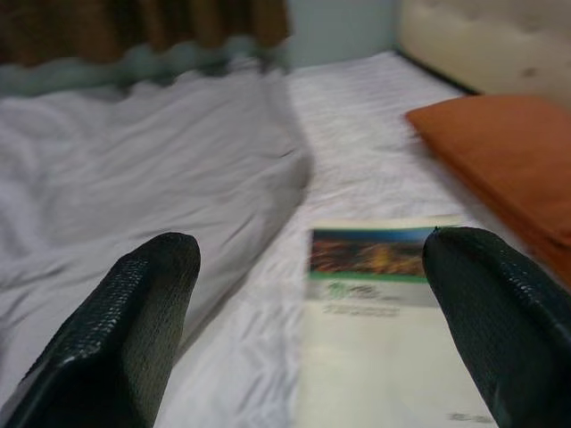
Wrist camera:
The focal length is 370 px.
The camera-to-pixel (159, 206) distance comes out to 22.4 inches.
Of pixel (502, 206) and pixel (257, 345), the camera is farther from pixel (502, 206).
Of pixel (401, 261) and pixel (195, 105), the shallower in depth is pixel (401, 261).
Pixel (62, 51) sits 35.8 inches from the camera.
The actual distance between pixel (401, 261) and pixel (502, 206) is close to 5.6 inches.
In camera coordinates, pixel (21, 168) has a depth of 27.7 inches.
